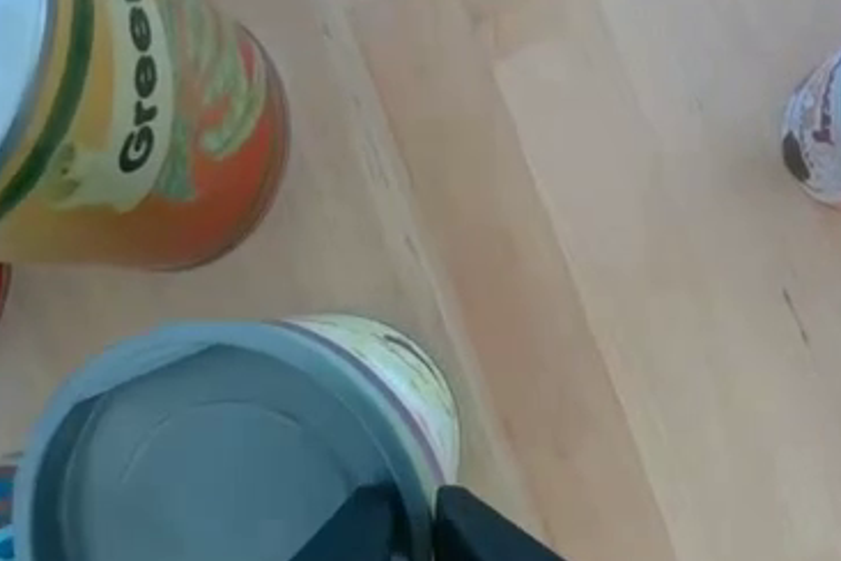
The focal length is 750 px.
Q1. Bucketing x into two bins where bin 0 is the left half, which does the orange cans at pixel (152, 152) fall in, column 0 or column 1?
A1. Column 0

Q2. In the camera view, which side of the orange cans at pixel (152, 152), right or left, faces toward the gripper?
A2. Right

